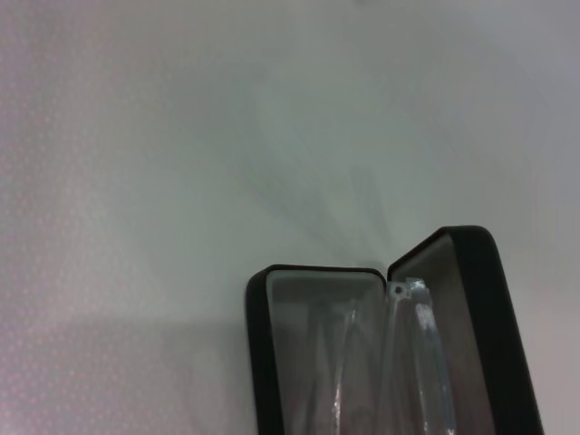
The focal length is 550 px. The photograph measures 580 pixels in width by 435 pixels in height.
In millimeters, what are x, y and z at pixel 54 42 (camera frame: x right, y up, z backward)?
(-91, 67, -209)

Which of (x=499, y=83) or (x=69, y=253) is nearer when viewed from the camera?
(x=69, y=253)

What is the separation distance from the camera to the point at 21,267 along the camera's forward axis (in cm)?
18.1

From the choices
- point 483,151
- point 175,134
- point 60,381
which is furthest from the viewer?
point 483,151

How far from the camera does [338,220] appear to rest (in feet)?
0.824

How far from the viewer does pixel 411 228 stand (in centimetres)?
27.2

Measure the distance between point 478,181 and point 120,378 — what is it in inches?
8.55

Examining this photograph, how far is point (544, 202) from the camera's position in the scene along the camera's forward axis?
0.337m

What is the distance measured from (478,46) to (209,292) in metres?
0.247

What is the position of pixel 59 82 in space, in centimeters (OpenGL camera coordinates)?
(-8.8, 5.1, -20.5)

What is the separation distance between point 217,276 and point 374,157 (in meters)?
0.107

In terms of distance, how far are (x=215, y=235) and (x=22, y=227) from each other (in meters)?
0.068

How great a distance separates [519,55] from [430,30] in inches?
3.34

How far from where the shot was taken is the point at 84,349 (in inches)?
7.23

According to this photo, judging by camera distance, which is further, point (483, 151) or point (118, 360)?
point (483, 151)

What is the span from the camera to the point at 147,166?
0.701 ft

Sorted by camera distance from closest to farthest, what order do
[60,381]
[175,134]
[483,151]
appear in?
[60,381] < [175,134] < [483,151]

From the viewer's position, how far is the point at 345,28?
29.1cm

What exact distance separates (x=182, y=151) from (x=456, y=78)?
186 millimetres

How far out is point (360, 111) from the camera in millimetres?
279

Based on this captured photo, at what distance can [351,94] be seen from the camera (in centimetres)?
27.9

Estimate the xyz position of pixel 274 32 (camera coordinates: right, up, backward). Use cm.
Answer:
(-1.1, 9.0, -26.5)
